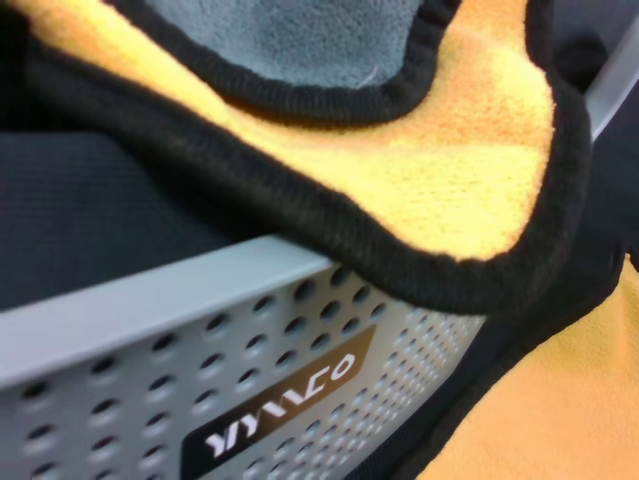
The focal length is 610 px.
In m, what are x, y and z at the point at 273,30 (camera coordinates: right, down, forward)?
(-0.009, -0.049, 0.142)

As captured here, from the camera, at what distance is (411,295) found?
0.11 m

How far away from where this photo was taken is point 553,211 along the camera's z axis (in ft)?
0.41

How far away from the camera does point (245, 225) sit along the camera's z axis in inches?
4.53

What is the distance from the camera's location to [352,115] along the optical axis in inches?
5.32

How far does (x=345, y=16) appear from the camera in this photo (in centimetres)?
14.2

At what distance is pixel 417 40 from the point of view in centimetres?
14.3

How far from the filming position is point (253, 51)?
14.1 centimetres

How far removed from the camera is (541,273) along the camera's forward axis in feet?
0.39

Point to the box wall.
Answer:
[120, 369]
